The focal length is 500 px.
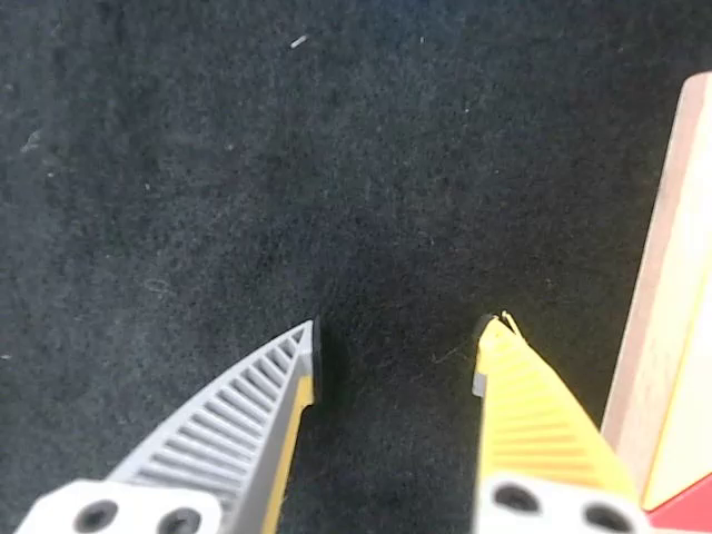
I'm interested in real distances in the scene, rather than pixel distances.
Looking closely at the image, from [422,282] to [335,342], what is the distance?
29mm

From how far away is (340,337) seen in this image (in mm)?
141

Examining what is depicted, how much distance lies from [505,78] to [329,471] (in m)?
0.119

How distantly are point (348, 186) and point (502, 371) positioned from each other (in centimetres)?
6.0

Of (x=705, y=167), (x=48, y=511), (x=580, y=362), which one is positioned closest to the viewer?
(x=48, y=511)

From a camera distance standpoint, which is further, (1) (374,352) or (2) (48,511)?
(1) (374,352)

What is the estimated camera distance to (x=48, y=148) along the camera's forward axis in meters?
0.130

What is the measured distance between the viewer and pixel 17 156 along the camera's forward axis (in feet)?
0.425

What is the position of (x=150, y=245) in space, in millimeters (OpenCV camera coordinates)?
(-51, -4, 134)

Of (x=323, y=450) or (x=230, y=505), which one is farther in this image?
(x=323, y=450)

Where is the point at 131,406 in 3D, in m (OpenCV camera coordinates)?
(-0.059, 0.040, 0.140)

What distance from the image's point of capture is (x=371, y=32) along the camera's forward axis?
130mm

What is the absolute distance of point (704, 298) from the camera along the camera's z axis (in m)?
0.124

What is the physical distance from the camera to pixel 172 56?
128 mm

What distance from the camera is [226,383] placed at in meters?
0.105

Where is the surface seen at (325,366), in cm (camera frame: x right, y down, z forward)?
(-0.5, 2.9, 14.1)

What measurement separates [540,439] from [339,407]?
0.068 meters

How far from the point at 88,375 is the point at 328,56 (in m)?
0.107

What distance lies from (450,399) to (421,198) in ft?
0.190

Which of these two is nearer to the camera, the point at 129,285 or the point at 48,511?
the point at 48,511

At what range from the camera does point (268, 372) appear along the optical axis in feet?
0.363

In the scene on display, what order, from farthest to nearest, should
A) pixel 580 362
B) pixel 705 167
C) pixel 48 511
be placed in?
pixel 580 362 → pixel 705 167 → pixel 48 511

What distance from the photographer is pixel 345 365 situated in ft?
0.465
